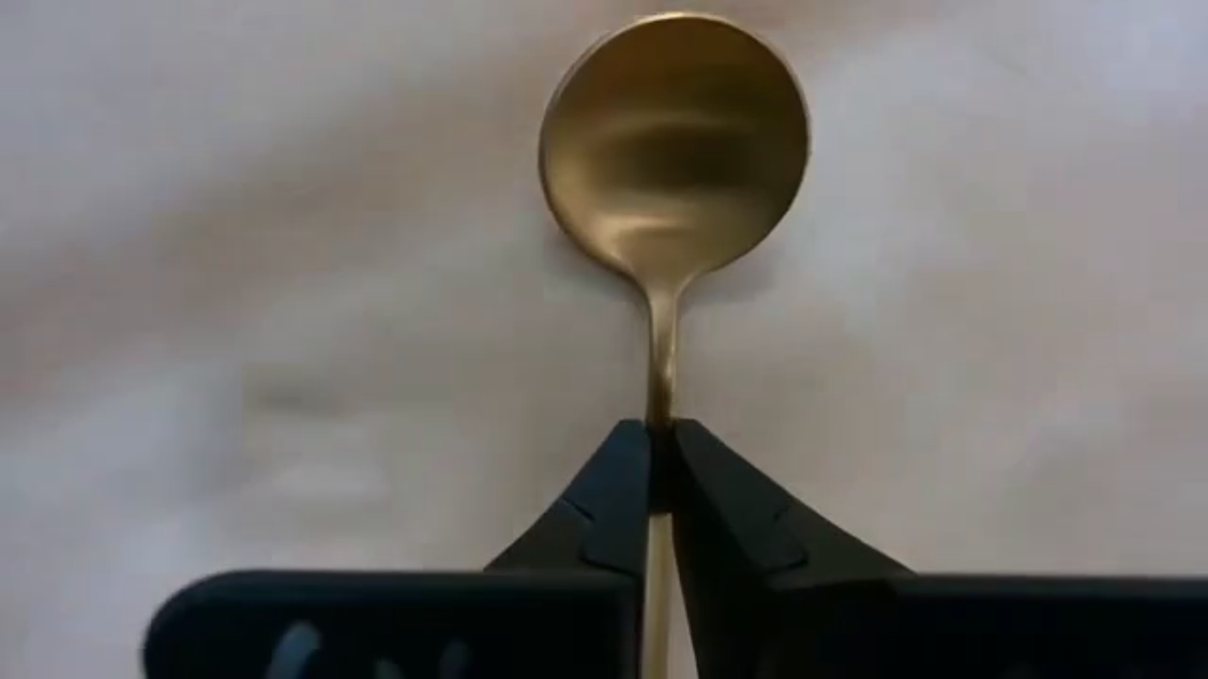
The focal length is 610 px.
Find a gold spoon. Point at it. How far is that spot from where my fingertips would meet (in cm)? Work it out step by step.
Where the fingertips would meet: pixel (664, 451), depth ≈ 11.0 cm
Gold spoon: pixel (676, 119), depth ≈ 9.1 cm
Ahead = object depth - fingertip depth = 9.1 - 11.0 = -1.9 cm
Right of the fingertips ≈ 0.0 cm
Down from the fingertips ≈ -5.3 cm
Distance = √(ahead² + right² + down²) = √((-1.9)² + 0.0² + (-5.3)²) = 5.6 cm
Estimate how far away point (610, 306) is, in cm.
10.1
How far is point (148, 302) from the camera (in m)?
0.093
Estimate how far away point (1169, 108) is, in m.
0.106
